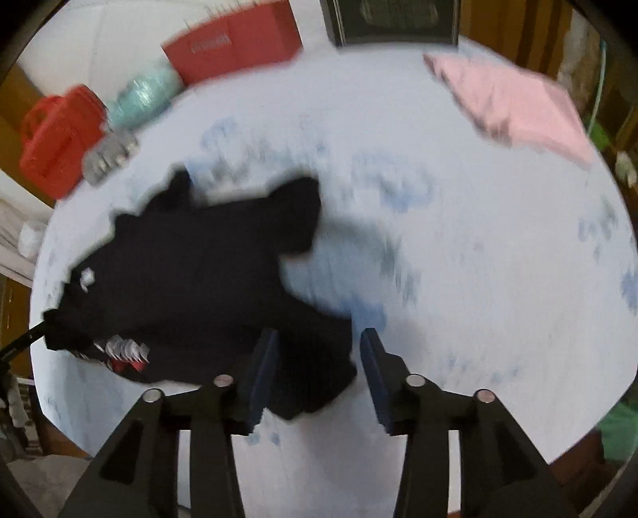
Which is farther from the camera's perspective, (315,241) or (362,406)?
(315,241)

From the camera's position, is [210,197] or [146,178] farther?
[146,178]

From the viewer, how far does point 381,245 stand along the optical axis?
19.0cm

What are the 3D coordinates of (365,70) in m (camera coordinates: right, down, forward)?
(0.075, -0.308, 0.280)

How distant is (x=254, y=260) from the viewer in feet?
0.618

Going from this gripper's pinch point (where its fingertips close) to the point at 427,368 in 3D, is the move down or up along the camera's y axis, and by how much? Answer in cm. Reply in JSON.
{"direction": "down", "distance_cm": 3.4}

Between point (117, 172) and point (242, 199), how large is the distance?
0.365m

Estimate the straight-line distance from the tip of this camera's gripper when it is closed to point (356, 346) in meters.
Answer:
0.053

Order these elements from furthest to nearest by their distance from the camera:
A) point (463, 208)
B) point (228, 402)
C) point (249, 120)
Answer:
1. point (249, 120)
2. point (463, 208)
3. point (228, 402)

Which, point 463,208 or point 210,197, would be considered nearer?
point 463,208

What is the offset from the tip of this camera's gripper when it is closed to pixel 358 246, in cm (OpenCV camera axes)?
(3.2, -5.6, 6.4)

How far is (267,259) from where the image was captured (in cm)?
19.0

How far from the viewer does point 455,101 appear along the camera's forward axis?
23.1 centimetres

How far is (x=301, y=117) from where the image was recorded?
260 millimetres

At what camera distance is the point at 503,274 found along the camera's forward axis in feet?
0.529

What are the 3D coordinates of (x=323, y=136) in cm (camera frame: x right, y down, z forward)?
(0.7, -14.6, 24.0)

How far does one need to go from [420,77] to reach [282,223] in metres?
0.313

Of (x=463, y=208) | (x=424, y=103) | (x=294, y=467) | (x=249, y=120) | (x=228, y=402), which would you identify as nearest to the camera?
(x=228, y=402)

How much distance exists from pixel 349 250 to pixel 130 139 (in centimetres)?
49.0

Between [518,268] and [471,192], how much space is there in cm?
8.2

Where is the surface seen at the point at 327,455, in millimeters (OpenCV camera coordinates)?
(8, 139, 147)

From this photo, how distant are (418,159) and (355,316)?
0.531 ft

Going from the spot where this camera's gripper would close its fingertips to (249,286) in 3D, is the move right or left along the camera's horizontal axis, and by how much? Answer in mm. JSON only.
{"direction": "left", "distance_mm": 52}

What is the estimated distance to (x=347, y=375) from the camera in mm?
163

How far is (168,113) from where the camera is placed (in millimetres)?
363

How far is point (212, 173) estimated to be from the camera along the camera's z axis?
0.842 feet

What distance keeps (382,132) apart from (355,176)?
7.2 centimetres
